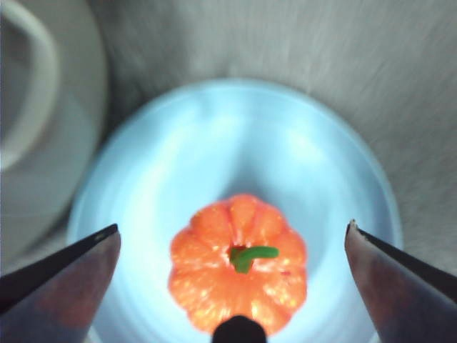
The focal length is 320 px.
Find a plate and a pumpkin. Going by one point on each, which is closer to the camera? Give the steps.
Plate: at (211, 141), depth ~ 23.0 cm
Pumpkin: at (238, 256), depth ~ 15.7 cm
Comparison: 15.7 < 23.0
Closer to the camera: pumpkin
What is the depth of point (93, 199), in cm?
21.7
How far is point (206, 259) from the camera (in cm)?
16.5
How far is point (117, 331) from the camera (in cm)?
21.0
